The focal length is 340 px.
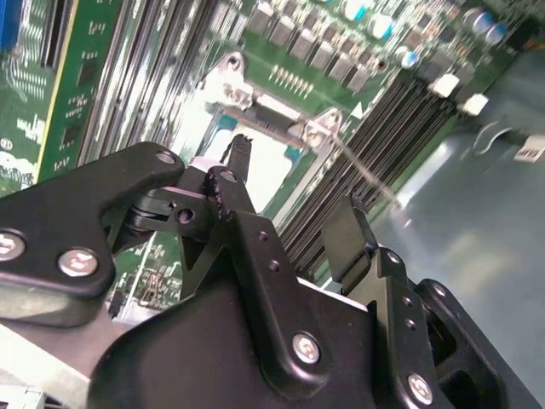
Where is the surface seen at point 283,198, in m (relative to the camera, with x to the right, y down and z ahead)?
(0.007, -0.002, 0.196)

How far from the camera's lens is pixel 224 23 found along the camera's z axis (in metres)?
0.14

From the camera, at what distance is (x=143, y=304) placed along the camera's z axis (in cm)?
24.4

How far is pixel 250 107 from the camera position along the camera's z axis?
162mm

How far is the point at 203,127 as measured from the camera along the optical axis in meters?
0.17

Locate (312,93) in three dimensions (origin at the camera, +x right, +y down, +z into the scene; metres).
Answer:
(0.020, -0.053, 0.163)

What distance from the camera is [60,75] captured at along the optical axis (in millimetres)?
118

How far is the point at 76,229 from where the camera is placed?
0.211 ft

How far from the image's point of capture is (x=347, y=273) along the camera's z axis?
0.411 feet

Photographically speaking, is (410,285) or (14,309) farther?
(410,285)

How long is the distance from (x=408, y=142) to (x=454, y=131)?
0.083 feet

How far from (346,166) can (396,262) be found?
0.08 meters

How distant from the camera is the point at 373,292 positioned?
9.9 centimetres

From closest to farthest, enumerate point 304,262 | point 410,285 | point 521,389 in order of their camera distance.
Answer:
point 521,389, point 410,285, point 304,262

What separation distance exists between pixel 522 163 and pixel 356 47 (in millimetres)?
89

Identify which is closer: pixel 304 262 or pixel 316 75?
pixel 316 75

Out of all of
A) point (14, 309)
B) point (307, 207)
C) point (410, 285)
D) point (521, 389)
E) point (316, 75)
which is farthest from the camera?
point (307, 207)

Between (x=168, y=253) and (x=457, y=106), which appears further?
(x=168, y=253)

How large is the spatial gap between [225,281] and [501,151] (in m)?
0.15

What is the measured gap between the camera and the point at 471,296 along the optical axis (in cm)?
14.3

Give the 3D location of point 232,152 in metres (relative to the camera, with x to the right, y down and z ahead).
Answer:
(-0.015, -0.020, 0.134)

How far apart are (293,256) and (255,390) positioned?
6.63 inches
